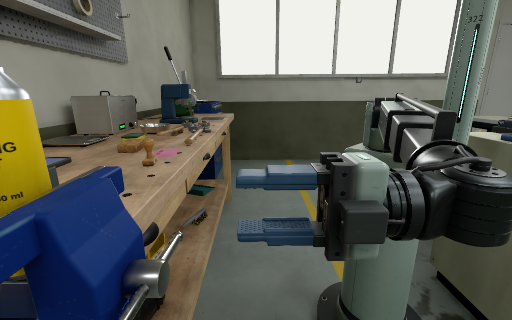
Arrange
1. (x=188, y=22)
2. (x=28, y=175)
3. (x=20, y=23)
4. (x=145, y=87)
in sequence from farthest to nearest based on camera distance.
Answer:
(x=188, y=22)
(x=145, y=87)
(x=20, y=23)
(x=28, y=175)

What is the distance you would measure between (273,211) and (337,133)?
2223 mm

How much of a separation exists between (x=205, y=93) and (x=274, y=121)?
1.152 m

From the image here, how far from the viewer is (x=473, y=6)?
0.749 metres

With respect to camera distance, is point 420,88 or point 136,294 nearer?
point 136,294

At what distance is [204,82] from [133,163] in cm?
334.0

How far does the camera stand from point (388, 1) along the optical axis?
353.5 cm

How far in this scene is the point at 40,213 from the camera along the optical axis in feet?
0.521

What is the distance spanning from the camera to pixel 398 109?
0.623m

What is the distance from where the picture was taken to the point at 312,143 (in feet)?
13.330

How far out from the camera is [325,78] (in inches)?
150.12

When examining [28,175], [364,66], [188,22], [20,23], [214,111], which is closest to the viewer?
[28,175]

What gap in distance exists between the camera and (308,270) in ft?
5.142

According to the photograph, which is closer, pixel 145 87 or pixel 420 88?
pixel 145 87

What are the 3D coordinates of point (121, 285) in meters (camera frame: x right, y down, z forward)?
(-0.108, 0.101, 0.201)

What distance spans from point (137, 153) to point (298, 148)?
3.418 metres

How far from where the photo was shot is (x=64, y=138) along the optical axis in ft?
3.407

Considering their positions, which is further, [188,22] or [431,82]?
[431,82]

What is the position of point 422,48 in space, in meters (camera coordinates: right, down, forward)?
(2.452, -1.642, 3.698)

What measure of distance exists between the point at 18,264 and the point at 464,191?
1.093 feet

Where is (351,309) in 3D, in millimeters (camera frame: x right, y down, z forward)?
(417, 653, 1096)

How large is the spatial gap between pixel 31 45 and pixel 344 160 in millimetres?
1371

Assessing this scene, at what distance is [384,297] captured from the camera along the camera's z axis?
3.270 ft
